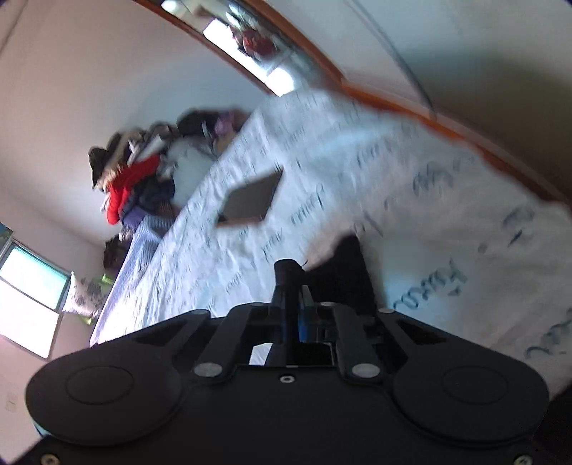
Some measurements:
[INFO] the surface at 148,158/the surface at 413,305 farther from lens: The surface at 148,158.
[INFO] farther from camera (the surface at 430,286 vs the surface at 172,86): The surface at 172,86.
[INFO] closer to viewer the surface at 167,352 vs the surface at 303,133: The surface at 167,352.
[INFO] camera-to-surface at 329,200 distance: 0.218 metres.
